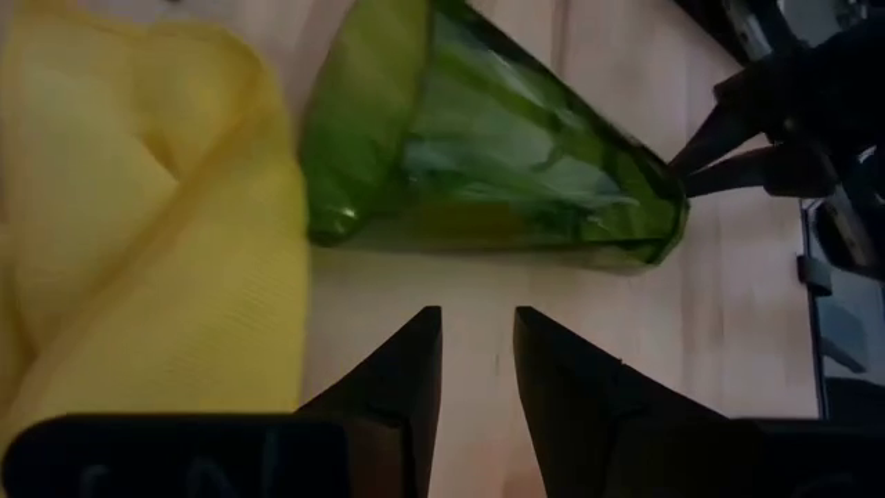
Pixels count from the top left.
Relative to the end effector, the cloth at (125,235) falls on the left.
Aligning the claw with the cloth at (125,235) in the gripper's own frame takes 0.088 meters left and 0.023 meters up.
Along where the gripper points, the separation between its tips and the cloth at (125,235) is 0.006 meters.
